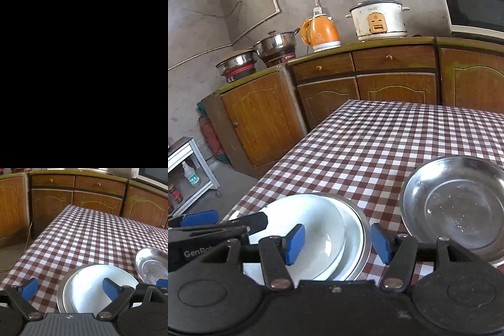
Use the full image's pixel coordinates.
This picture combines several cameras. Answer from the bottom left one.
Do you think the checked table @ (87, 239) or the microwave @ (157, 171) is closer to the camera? the checked table
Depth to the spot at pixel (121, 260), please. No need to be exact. approximately 37 centimetres
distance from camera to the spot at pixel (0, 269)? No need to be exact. approximately 78 centimetres
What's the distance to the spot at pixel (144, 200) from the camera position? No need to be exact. approximately 73 centimetres
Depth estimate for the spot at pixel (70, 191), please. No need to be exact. approximately 81 centimetres
